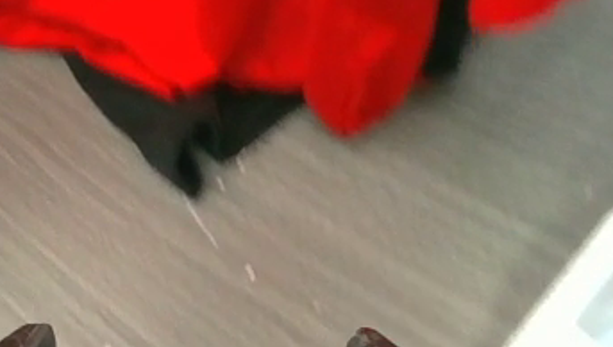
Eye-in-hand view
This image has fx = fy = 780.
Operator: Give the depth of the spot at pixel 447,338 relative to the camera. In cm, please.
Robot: About 32.5 centimetres
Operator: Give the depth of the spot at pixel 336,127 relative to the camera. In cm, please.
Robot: About 37.9 centimetres
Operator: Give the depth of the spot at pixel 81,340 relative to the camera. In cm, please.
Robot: About 33.9 centimetres
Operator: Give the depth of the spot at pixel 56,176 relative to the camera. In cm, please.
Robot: About 40.4 centimetres
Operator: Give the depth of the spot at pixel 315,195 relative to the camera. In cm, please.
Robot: About 37.8 centimetres
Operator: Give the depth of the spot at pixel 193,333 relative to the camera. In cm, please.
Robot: About 33.7 centimetres
